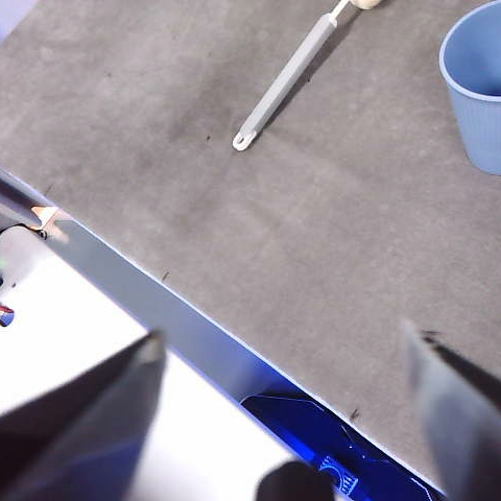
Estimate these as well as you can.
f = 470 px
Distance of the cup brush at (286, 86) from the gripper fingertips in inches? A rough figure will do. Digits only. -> 15
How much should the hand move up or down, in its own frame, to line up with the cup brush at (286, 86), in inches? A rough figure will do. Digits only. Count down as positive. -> -2
